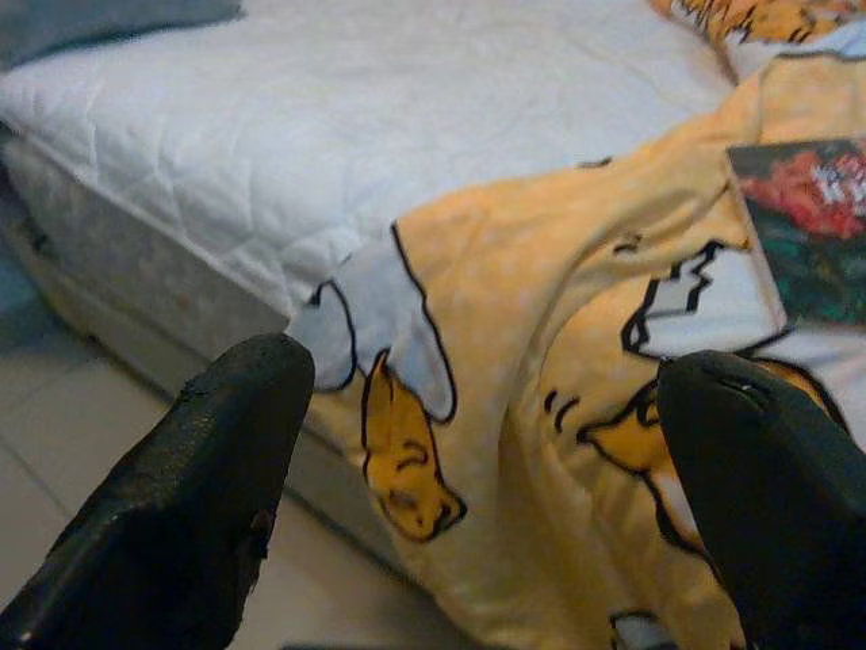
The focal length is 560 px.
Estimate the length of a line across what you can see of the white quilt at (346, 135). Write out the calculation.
Actual span ≈ 83.1 cm
Edge pixels: (113, 201), (695, 37)
Span in the image = sqrt((695 - 113)^2 + (201 - 37)^2) = 605 px
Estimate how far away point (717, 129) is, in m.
0.470
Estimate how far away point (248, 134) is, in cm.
64.4
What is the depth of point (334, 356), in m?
0.483
